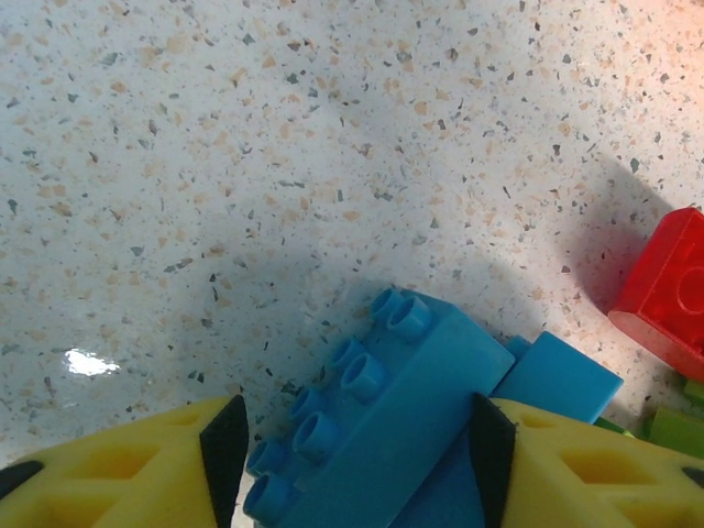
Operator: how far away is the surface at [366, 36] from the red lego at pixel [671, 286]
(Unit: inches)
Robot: 4.0 inches
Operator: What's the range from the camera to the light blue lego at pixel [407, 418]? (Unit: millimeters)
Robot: 88 millimeters
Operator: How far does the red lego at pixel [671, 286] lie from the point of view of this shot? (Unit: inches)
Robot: 4.3 inches
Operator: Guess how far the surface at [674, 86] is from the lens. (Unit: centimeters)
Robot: 13.3 centimeters
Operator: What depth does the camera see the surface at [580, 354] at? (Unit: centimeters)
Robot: 9.8 centimeters
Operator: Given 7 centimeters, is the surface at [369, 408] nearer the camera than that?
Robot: No
